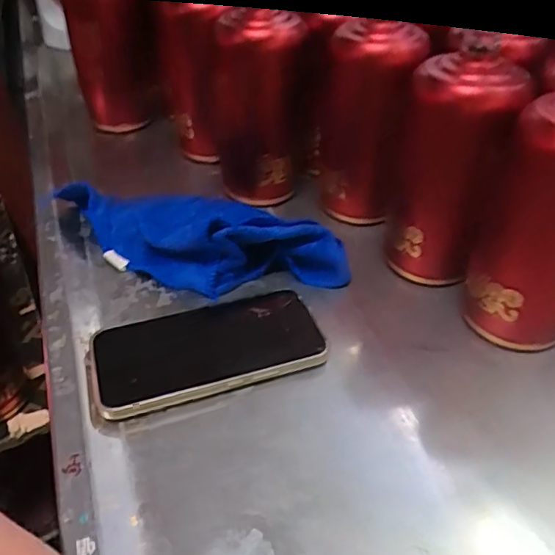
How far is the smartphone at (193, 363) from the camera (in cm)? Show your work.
Opposite edges: (92, 381), (318, 325)
Real size parallel to the image plane ≈ 16.2 cm
Size in pixels = sqrt((318 - 92)^2 + (381 - 325)^2) = 233 px
Focal length ≈ 520 px
Depth = focal length * real size / size in pixels = 520 * 16.2 / 233 = 36.2 cm
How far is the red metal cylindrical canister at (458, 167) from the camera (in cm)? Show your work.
Opposite edges: (489, 55), (403, 278)
Real size parallel to the image plane ≈ 17.8 cm
Size in pixels = sqrt((489 - 403)^2 + (278 - 55)^2) = 239 px
Depth = focal length * real size / size in pixels = 520 * 17.8 / 239 = 38.7 cm
